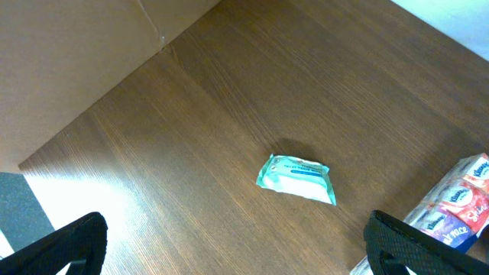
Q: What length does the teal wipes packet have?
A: 0.112 m
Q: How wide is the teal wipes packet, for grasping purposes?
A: 0.057 m
